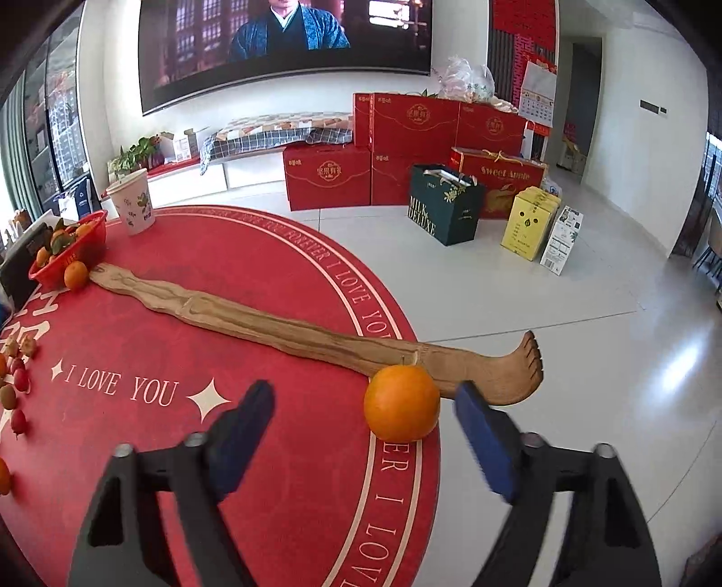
To slide the long wooden back scratcher toward the centre of the photo, which side of it should I push, right or left?
a. right b. left
-> a
Which side should I shove the long wooden back scratcher from, right or left, so it slides out of the frame across the more distant side edge?
a. left b. right
-> b
